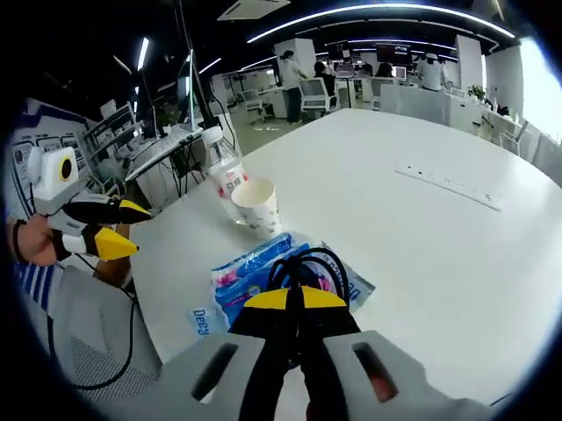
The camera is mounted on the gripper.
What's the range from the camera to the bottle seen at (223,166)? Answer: Roughly 26.3 centimeters.
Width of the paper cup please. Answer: Roughly 5.2 centimeters.
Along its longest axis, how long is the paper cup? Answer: Roughly 9.5 centimeters.
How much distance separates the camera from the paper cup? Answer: Roughly 28.0 centimeters.
